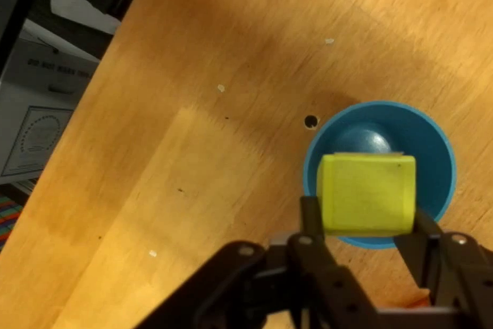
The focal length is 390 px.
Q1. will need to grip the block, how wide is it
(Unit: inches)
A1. Best guess: 1.5 inches.

